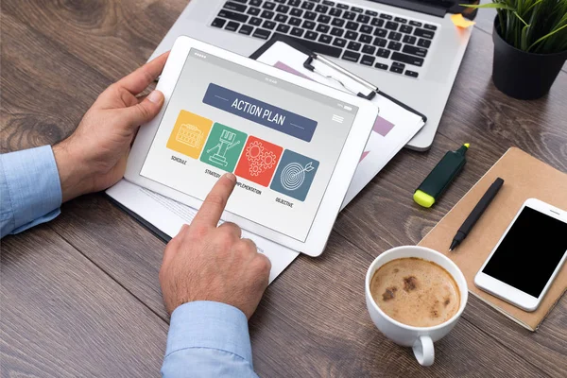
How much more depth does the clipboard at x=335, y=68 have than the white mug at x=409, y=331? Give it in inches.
10.2 inches
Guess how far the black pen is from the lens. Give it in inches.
42.2 inches
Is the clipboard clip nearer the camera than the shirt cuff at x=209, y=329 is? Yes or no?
No
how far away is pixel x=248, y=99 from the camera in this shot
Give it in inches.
43.0 inches
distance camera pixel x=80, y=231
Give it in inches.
42.7 inches
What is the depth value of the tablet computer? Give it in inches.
42.7 inches
